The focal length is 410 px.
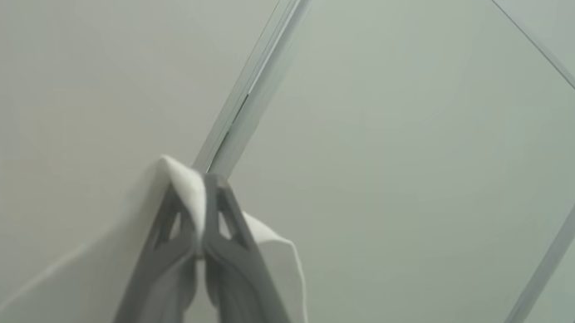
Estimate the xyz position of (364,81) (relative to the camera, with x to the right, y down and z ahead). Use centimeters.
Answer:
(13.0, -14.0, 74.8)

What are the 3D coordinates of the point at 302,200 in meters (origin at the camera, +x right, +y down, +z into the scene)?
(0.022, 0.069, 0.759)

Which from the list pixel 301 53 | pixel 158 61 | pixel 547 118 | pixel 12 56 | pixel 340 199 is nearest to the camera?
pixel 12 56

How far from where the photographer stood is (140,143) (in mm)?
578

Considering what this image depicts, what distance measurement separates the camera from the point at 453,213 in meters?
0.971

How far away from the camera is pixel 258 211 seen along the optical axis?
72.0 centimetres

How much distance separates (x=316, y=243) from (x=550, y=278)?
73.0 cm

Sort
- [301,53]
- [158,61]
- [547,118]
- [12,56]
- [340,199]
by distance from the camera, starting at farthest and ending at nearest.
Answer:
[547,118] > [340,199] > [301,53] > [158,61] > [12,56]

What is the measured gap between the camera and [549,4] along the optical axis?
927 mm

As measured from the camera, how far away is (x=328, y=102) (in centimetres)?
72.3

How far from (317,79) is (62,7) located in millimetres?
408

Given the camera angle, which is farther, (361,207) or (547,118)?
(547,118)

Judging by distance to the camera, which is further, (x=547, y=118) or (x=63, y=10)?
(x=547, y=118)

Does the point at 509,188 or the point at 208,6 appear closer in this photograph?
the point at 208,6

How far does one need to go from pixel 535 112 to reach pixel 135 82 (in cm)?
88.3

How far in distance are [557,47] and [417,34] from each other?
1.324ft

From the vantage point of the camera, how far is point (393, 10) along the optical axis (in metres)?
0.733

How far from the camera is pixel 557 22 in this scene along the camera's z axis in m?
0.955

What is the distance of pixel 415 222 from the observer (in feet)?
3.025

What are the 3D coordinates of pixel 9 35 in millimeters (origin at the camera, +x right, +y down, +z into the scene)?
(-339, -154, 441)

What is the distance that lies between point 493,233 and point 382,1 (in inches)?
24.83

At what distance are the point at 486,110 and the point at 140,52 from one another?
2.362 feet

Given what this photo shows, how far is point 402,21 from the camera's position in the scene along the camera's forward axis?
2.460 ft
